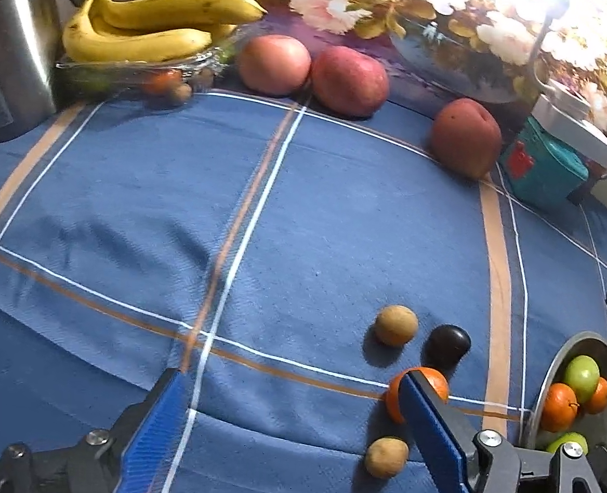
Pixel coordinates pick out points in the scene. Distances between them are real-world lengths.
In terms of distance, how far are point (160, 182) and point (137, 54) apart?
0.439ft

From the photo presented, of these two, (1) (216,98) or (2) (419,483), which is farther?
(1) (216,98)

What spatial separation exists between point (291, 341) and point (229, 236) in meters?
0.080

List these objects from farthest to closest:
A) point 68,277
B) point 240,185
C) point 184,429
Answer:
point 240,185 → point 68,277 → point 184,429

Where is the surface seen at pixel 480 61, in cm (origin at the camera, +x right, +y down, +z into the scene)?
(19.9, -21.5, 27.6)

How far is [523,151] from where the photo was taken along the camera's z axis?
293 millimetres

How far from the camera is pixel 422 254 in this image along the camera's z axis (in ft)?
0.752

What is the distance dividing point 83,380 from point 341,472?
0.520 feet

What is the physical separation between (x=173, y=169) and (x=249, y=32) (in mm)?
178

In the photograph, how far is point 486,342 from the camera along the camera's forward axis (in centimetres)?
20.2

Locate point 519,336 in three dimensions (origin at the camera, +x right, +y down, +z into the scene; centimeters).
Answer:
(17.9, 6.8, 21.1)

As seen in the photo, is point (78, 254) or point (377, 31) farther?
point (377, 31)

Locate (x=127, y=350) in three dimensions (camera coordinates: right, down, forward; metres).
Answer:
(-0.101, 0.057, 0.155)

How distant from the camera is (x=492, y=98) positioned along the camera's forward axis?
0.303 m

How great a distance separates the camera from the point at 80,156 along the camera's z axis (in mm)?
222

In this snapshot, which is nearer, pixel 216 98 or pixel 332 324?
pixel 332 324

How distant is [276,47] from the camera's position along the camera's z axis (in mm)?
263

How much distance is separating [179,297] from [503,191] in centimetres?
33.5

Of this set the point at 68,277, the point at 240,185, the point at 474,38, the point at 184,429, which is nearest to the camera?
the point at 184,429

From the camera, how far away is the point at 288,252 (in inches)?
8.23

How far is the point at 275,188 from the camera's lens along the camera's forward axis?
0.772 ft

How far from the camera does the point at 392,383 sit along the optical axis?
0.166 meters

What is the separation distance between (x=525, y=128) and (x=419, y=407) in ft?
1.154
